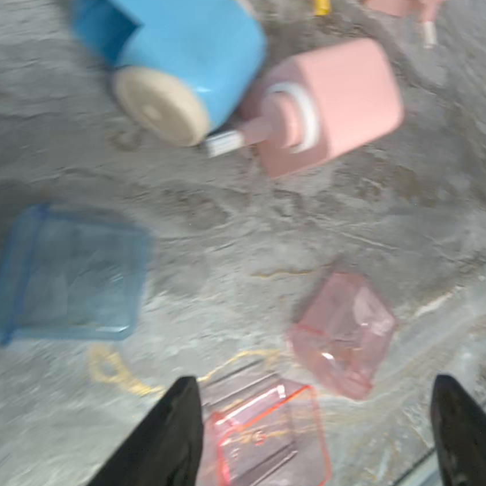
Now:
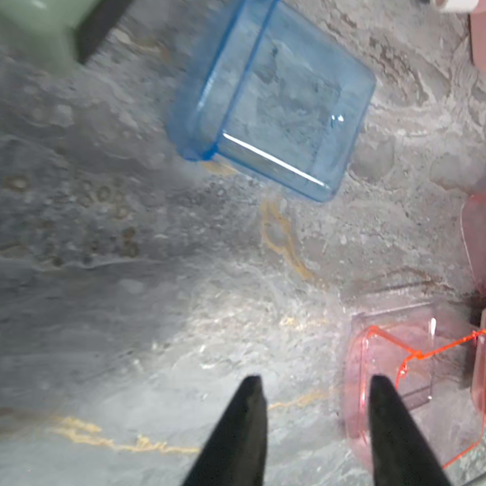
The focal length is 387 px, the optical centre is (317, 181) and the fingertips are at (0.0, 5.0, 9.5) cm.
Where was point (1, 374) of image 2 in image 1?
out of view
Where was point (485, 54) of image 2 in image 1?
[273, 166]
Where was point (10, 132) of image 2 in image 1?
out of view
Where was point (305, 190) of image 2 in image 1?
[103, 336]
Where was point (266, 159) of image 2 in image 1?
[57, 329]
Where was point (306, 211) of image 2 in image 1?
[130, 341]
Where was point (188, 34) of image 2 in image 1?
out of view
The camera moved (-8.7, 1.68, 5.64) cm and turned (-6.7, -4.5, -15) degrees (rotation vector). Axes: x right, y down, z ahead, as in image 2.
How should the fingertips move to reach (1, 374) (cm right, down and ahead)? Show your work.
Same point in image 1: out of view, so can't triangulate
Depth ≈ 10.7 cm
Right of the camera ≈ -8.7 cm
Down from the camera ≈ 5.0 cm
From the fingertips = (right, down, depth) - fingertips = (-8.7, 5.0, 10.7) - (0.0, 5.0, 9.5) = (-8.7, 0.0, 1.2) cm
Between the fingers? no
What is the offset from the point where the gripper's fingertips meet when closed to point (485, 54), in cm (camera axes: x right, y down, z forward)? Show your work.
Same point in image 1: (273, 166)
Lens distortion: small
With the camera's turn undone = (273, 166) rotated by (6.7, 4.5, 15) degrees = (314, 114)
Parallax in x = 314 - 485 = -171 px
Pixels from centre = 314 - 317 = -3 px
Depth = (focal length · move right - pixels from centre · move ahead) / parallax = (387 · (-8.7) - (-3) · 5.64) / (-171) = (-3366.9 - (-16.92)) / (-171) = -3349.98 / (-171) = 19.6 cm
Right of the camera ≈ 8.5 cm
Down from the camera ≈ -6.0 cm
From the fingertips = (right, down, depth) - fingertips = (8.5, -6.0, 19.6) - (0.0, 5.0, 9.5) = (8.5, -11.0, 10.1) cm
Between the fingers? no
